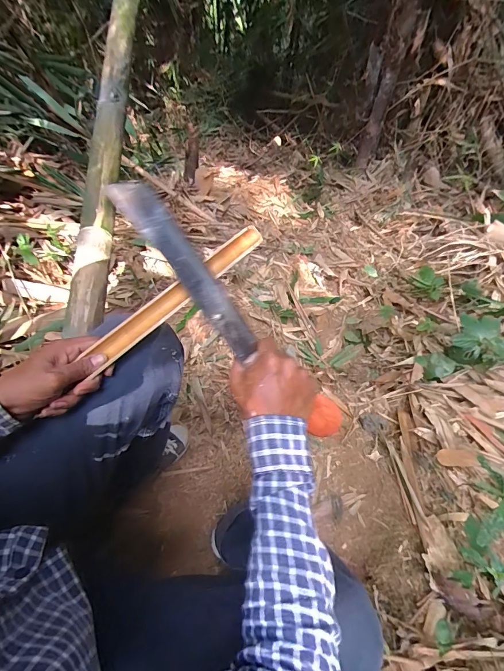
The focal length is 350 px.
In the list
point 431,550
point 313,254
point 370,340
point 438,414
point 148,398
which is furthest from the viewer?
point 313,254

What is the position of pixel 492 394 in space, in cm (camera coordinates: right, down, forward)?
(68.7, 16.8, 100.3)

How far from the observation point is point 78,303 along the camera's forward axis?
73.9 centimetres

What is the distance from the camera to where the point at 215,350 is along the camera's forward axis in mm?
1223

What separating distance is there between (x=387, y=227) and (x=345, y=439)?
5.745 ft

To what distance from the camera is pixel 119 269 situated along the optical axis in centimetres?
141.5

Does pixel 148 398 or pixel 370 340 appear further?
pixel 370 340

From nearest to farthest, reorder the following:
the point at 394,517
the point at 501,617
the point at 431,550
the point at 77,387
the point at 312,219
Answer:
the point at 77,387 < the point at 501,617 < the point at 431,550 < the point at 394,517 < the point at 312,219

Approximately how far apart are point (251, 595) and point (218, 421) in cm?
69.7

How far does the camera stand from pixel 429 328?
45.31 inches

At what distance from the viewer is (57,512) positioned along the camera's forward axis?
477 mm

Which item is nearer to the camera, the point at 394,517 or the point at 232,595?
the point at 232,595

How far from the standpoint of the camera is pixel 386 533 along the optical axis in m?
0.775

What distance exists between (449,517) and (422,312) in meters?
0.903

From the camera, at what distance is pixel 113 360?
16.34 inches

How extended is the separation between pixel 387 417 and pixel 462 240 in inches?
36.32

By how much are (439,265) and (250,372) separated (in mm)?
1472

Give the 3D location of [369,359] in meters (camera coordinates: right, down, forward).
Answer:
(0.446, 0.092, 1.325)

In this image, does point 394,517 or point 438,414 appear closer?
point 394,517

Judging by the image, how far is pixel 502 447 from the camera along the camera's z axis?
94.3cm

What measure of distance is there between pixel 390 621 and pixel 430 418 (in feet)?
1.702

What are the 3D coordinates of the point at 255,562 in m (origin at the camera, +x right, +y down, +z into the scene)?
(0.003, 0.219, 0.338)

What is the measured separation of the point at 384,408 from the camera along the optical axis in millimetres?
1079
